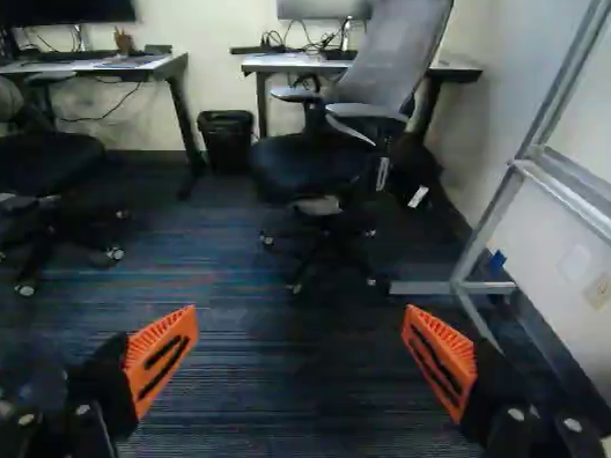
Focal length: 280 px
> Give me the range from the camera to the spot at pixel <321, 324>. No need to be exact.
about 110 cm
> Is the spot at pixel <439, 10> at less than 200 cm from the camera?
yes
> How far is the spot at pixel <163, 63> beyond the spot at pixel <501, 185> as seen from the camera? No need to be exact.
about 55 cm
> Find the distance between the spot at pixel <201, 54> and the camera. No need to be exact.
about 181 cm
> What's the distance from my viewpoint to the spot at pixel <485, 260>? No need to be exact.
about 138 cm
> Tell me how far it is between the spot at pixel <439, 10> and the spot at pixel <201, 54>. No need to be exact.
about 151 cm
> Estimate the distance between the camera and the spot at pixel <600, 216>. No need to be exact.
about 59 cm
